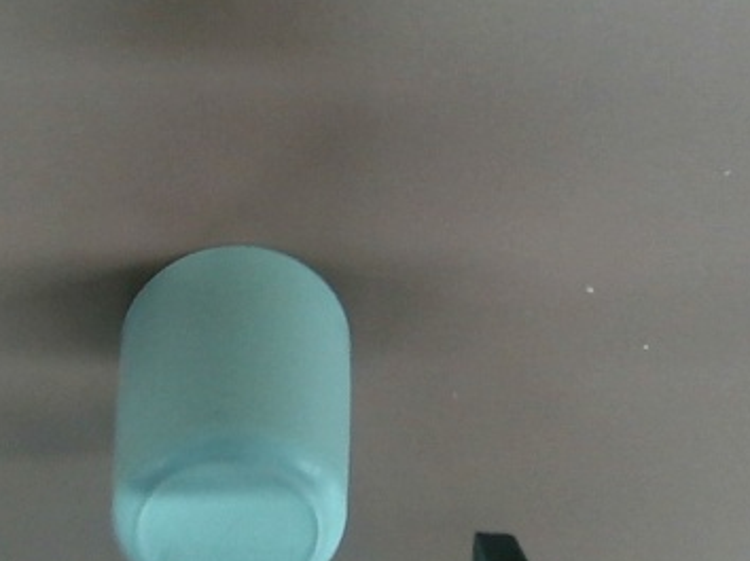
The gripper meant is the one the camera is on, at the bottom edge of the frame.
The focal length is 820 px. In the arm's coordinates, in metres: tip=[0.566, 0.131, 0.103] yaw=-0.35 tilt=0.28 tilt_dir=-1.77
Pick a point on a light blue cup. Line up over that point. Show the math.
Light blue cup: pixel (234, 356)
Spot straight below the gripper: (239, 477)
Gap right in the image ≈ -0.001 m
Gap up in the image ≈ 0.012 m
Image right, in the arm's axes = (cos(yaw), sin(yaw)) = (cos(-0.35), sin(-0.35)) = (0.939, -0.343)
Image up, in the arm's axes = (-sin(yaw), cos(yaw)) = (0.343, 0.939)
Move = gap right · image right + gap up · image up = -0.001 · (0.939, -0.343) + 0.012 · (0.343, 0.939) = (0.003, 0.012) m
Goal = tip + move = (0.566, 0.131) + (0.003, 0.012) = (0.569, 0.143) m
Length of the move = √(0.003² + 0.012²) = 0.012 m
Lined up to begin with (within 0.02 m)? 0.012 < 0.02, so yes
